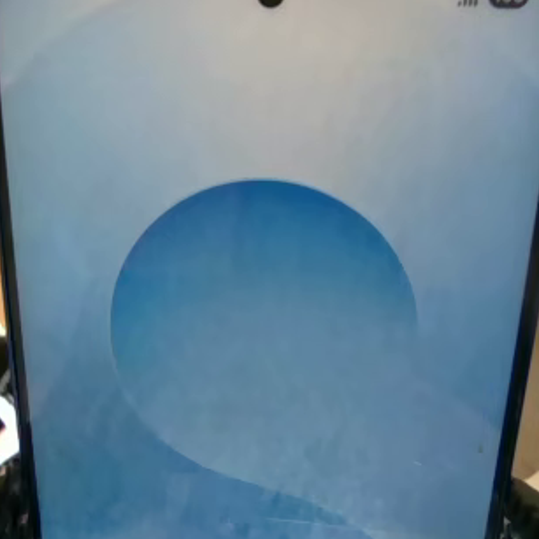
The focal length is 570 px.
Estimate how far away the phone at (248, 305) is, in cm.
7.9
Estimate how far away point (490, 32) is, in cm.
6.8
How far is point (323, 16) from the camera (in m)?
0.068
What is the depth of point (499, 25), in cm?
6.8
